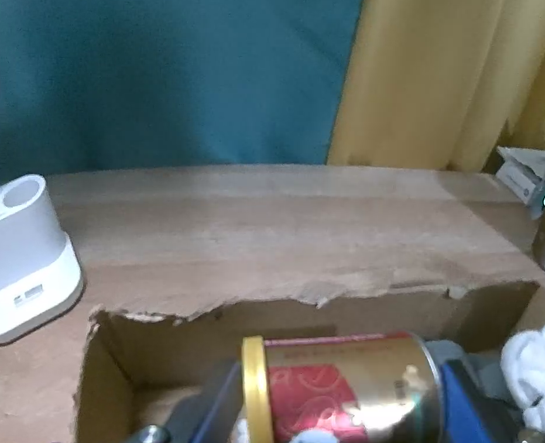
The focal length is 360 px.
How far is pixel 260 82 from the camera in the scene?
1.173 feet

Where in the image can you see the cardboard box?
(281, 306)

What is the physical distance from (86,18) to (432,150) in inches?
17.00

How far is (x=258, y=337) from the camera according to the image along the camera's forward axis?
10.8 centimetres

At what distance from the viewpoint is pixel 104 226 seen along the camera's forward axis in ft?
1.046

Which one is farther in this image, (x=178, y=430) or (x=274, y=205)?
(x=274, y=205)

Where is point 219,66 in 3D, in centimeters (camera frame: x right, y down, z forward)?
(-5.9, -15.8, 34.0)

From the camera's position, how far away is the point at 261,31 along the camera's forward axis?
0.319 meters

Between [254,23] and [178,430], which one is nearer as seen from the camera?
[178,430]

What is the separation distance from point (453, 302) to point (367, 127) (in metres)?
0.271

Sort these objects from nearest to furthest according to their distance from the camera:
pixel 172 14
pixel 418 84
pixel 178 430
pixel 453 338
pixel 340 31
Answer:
pixel 178 430
pixel 453 338
pixel 172 14
pixel 340 31
pixel 418 84

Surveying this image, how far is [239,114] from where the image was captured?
0.381 m

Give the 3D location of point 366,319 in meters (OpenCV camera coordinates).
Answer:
(0.048, 0.050, 0.174)

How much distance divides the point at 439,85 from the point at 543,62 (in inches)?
8.73

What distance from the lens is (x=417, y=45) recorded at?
325 millimetres

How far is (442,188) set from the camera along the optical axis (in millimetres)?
410

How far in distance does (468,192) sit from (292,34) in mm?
287

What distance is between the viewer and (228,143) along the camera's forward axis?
0.404 metres
